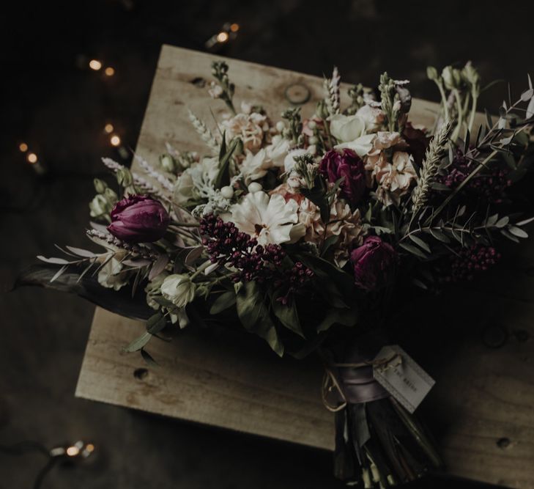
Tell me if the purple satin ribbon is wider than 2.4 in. no
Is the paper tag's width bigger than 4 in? no
